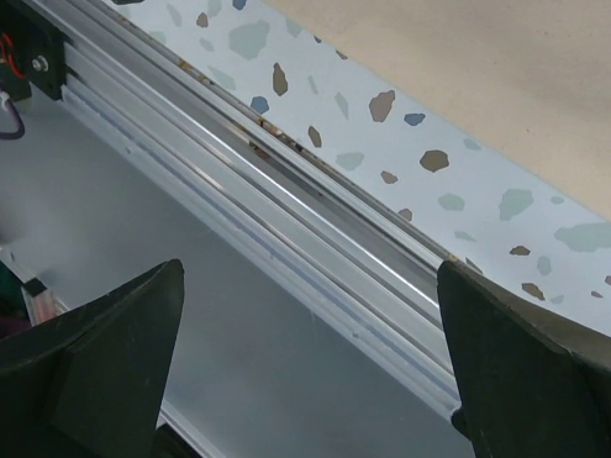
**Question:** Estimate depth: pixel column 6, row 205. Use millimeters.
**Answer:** It's 694 mm away.

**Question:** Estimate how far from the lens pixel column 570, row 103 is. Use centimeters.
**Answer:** Looks like 19.4 cm.

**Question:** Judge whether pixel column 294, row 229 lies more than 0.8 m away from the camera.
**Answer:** no

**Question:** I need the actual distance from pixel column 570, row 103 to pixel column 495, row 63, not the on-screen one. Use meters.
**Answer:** About 0.035 m apart.

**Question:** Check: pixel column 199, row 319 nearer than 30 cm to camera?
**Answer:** no

